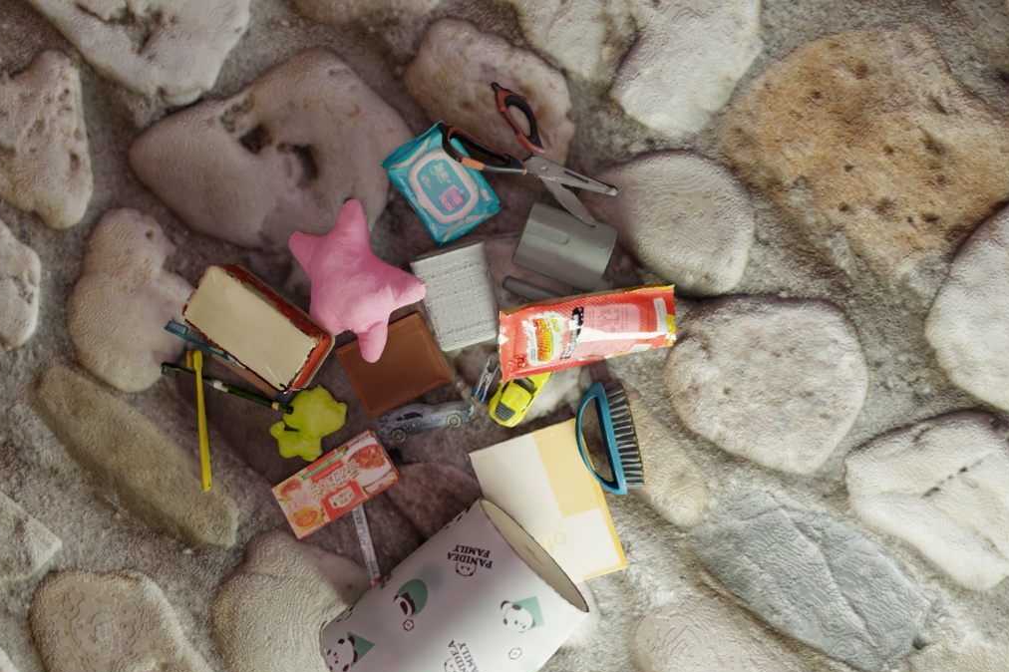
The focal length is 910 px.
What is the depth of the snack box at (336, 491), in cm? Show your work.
Opposite edges: (284, 515), (386, 453)
Actual span: about 15.3 cm
Span in the image = sqrt((386 - 284)^2 + (515 - 453)^2) = 119 px
Depth = focal length * actual span / span in the image = 910 * 15.3 / 119 = 117.0 cm
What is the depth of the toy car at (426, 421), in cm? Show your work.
Opposite edges: (378, 432), (473, 403)
Actual span: about 12.3 cm
Span in the image = sqrt((473 - 378)^2 + (432 - 403)^2) = 99 px
Depth = focal length * actual span / span in the image = 910 * 12.3 / 99 = 113.1 cm
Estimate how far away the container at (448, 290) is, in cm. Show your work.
Opposite edges: (445, 249), (469, 346)
Actual span: about 12.0 cm
Span in the image = sqrt((469 - 445)^2 + (346 - 249)^2) = 100 px
Depth = focal length * actual span / span in the image = 910 * 12.0 / 100 = 109.2 cm
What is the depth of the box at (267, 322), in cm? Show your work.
Opposite edges: (196, 287), (315, 375)
Actual span: about 17.6 cm
Span in the image = sqrt((315 - 196)^2 + (375 - 287)^2) = 148 px
Depth = focal length * actual span / span in the image = 910 * 17.6 / 148 = 108.2 cm
